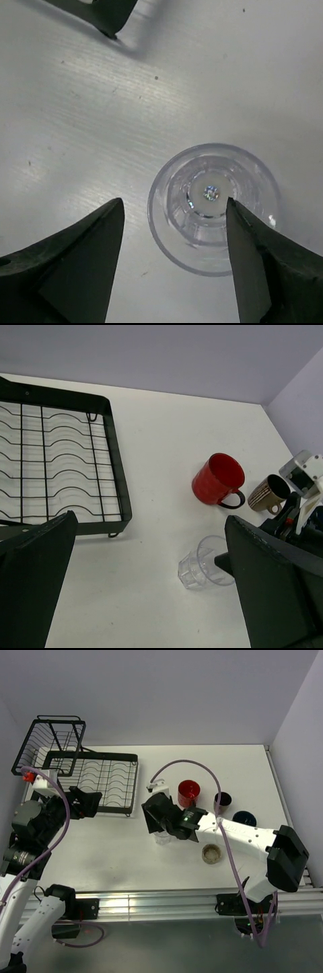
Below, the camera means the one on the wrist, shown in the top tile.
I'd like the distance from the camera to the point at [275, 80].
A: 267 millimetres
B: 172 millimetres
A
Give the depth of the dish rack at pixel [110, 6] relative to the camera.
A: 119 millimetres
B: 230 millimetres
B
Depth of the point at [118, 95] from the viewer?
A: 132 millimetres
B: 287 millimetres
B
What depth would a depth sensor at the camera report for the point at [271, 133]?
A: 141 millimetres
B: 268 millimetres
B
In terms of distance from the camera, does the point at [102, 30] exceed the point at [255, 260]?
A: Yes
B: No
A
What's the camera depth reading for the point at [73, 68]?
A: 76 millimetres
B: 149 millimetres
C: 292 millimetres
C
